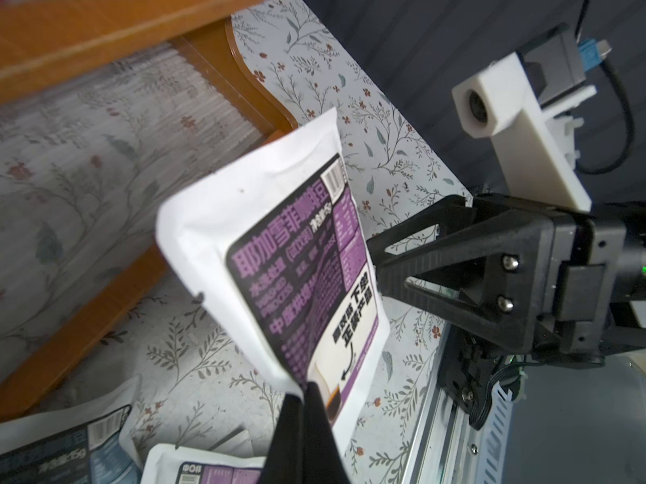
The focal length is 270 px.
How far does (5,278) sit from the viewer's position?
15.9cm

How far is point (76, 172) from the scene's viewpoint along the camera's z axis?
0.20 meters

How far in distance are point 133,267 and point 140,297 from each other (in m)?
0.02

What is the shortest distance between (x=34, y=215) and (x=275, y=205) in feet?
0.71

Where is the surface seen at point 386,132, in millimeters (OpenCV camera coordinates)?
(102, -167, 451)

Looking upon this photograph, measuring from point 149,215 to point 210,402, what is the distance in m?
0.15

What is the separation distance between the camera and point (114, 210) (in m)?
0.20

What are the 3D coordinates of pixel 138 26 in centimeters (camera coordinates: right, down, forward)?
(-6.7, -7.4, 9.3)

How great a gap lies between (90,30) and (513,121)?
186mm

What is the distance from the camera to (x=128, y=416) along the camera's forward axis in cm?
16.4

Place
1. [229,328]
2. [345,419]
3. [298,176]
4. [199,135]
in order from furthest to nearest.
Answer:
1. [199,135]
2. [345,419]
3. [298,176]
4. [229,328]

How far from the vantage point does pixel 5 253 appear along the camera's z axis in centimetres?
16.3

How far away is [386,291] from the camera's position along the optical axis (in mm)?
161

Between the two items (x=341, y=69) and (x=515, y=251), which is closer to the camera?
(x=515, y=251)

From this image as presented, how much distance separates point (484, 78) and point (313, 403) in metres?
0.16

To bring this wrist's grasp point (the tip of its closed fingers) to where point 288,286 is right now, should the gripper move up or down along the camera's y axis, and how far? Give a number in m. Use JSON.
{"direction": "up", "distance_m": 0.038}

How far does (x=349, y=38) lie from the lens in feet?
1.71

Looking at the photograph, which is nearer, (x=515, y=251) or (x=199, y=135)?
(x=515, y=251)

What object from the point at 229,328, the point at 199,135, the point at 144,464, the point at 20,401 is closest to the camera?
the point at 229,328

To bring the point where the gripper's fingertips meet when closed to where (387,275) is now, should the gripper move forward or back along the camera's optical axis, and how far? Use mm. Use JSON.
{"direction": "forward", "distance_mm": 64}

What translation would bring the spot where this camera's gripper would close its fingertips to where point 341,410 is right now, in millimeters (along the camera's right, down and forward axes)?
(15, 13, 14)

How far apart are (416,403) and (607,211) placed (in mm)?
238

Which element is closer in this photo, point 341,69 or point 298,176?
point 298,176

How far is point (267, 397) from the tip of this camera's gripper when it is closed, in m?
0.15

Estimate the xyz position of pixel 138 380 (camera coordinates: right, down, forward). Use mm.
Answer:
(-129, 91, 179)

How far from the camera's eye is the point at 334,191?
108 mm

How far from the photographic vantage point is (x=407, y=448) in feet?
0.91
